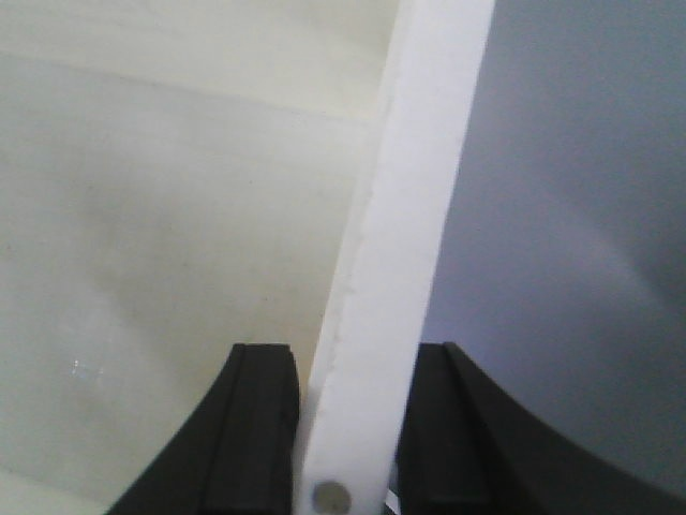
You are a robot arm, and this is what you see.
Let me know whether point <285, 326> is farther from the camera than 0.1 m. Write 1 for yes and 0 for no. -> 1
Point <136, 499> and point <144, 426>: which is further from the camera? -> Depth comparison of point <136, 499> and point <144, 426>: the farther is point <144, 426>.
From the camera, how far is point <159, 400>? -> Point <159, 400> lies at roughly 0.312 m from the camera.
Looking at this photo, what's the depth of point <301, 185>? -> The distance between the lens and point <301, 185> is 0.320 m.
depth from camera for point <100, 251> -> Seen from the camera, point <100, 251> lies at a depth of 0.329 m.
